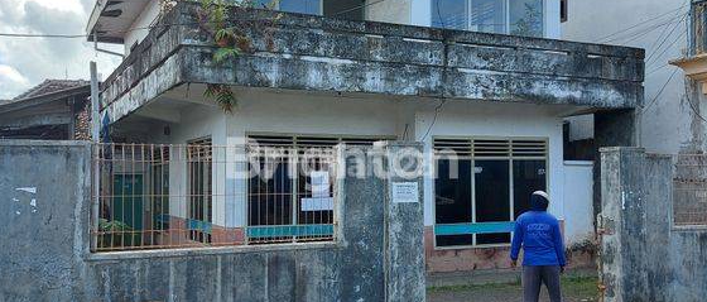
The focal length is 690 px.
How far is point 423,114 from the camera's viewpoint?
39.4ft

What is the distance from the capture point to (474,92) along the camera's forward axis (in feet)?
37.7

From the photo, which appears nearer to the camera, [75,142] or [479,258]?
[75,142]

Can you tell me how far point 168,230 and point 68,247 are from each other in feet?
3.01

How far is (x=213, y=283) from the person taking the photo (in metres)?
6.58

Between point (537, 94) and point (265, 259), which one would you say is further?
point (537, 94)

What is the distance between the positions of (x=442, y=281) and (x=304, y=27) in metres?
4.88

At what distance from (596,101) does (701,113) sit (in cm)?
244

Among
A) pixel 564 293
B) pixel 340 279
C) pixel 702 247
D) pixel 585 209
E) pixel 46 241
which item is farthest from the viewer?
pixel 585 209

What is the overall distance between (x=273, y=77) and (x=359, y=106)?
2.25 m

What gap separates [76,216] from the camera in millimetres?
6118

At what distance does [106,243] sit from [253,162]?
2.50m

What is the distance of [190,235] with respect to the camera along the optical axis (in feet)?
22.7

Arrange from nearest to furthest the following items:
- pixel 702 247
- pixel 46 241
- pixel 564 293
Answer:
pixel 46 241, pixel 702 247, pixel 564 293

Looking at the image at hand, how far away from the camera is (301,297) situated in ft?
22.7

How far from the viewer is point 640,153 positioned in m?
8.83

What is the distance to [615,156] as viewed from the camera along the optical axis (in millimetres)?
8712

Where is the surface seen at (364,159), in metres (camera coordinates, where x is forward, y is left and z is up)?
(7.27, -0.11, -0.09)

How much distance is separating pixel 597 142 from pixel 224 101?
7.91 m

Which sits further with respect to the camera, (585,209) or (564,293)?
(585,209)

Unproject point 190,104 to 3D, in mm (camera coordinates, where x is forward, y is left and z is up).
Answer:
(12269, 2898, 827)

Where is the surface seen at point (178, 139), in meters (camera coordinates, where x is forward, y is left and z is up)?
(13.82, 3.50, 0.23)

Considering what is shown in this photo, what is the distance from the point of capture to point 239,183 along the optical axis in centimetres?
985
